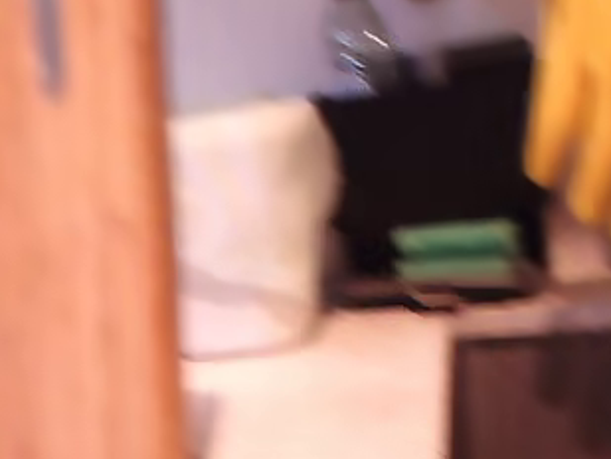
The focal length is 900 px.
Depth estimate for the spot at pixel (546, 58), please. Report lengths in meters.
0.608 m

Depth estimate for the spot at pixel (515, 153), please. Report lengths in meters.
0.714 m

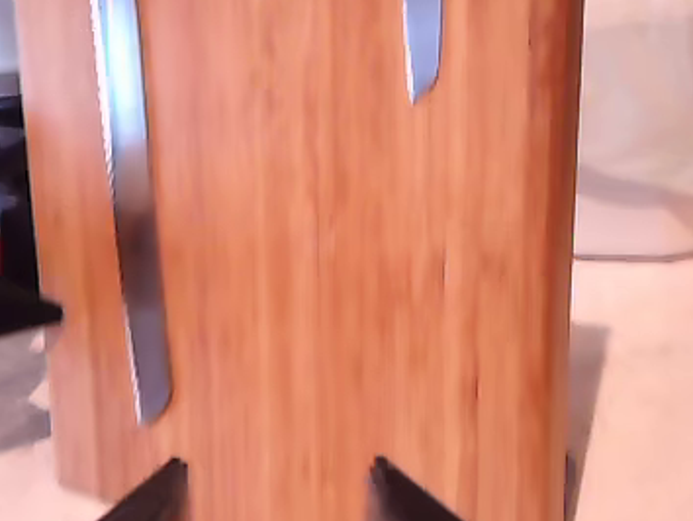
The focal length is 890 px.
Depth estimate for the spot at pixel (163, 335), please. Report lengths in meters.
0.413 m

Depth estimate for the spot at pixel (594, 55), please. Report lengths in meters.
0.505 m

